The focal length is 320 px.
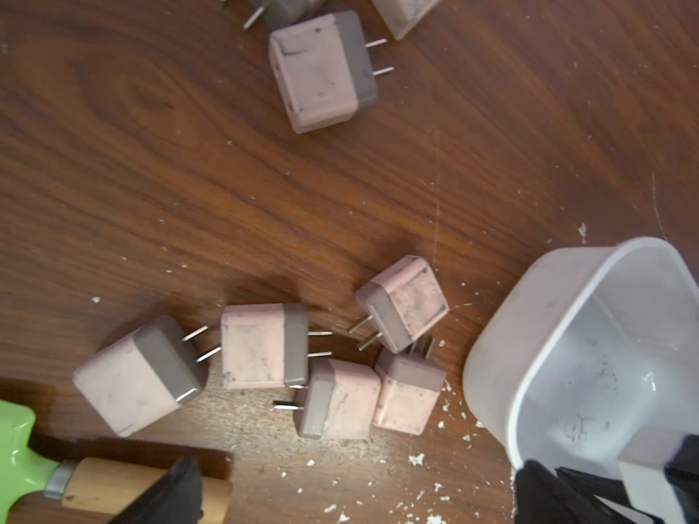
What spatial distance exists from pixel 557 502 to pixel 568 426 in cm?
25.8

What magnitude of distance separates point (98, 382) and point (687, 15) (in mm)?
489

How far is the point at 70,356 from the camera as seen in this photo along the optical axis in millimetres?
167

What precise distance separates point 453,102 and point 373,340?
15.4 centimetres

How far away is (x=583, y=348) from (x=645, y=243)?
108mm

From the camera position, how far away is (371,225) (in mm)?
209

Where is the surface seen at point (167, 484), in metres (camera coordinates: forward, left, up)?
(0.078, 0.045, -0.051)

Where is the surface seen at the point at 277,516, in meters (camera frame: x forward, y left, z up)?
(0.215, 0.049, -0.162)

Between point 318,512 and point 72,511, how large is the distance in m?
0.14

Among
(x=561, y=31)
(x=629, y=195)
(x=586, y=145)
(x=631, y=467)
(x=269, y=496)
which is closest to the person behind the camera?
(x=631, y=467)

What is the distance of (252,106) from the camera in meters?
0.18

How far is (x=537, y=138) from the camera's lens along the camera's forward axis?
9.46 inches

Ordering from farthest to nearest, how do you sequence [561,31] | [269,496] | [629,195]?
1. [629,195]
2. [561,31]
3. [269,496]

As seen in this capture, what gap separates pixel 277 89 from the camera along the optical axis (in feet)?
0.60

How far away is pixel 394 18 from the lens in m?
0.18

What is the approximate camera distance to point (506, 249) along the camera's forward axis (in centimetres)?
24.4

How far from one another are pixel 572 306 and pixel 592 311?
106mm

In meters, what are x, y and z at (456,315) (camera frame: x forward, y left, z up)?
(0.238, -0.080, -0.038)

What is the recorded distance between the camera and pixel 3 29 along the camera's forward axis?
5.77 inches

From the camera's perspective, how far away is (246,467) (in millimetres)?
204

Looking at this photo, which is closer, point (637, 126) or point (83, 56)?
point (83, 56)

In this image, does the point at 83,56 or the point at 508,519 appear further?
the point at 508,519
